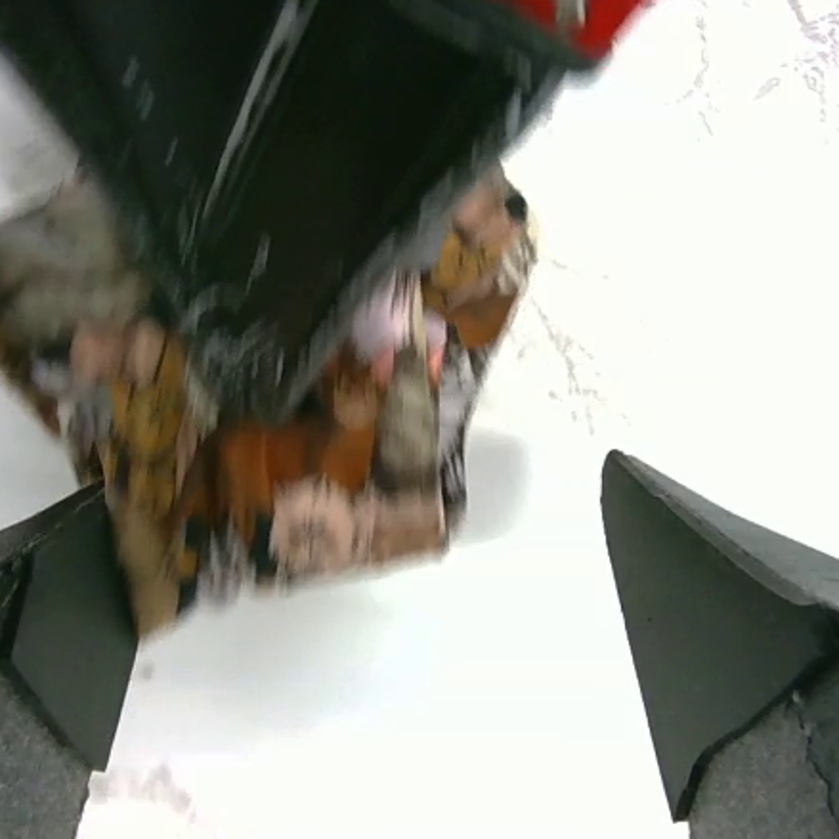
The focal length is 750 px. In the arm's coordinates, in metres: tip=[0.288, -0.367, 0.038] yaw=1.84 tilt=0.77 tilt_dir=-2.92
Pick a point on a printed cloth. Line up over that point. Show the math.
Printed cloth: at (224, 509)
Going straight down, the gripper lands at: (383, 477)
Offset right in the picture ≈ -0.027 m
Offset up in the picture ≈ 0.001 m
Picture right, in the arm's axes = (cos(yaw), sin(yaw)) = (cos(1.84), sin(1.84)) = (-0.266, 0.964)
Picture up, in the arm's axes = (-sin(yaw), cos(yaw)) = (-0.964, -0.266)
Move = offset right × picture right + offset up × picture up = -0.027 × (-0.266, 0.964) + 0.001 × (-0.964, -0.266) = (0.006, -0.026) m
Goal = tip + move = (0.288, -0.367) + (0.006, -0.026) = (0.294, -0.393) m
Length of the move = √(0.006² + (-0.026)²) = 0.027 m
Lined up before moving (within 0.02 m)? 0.027 ≥ 0.02, so no
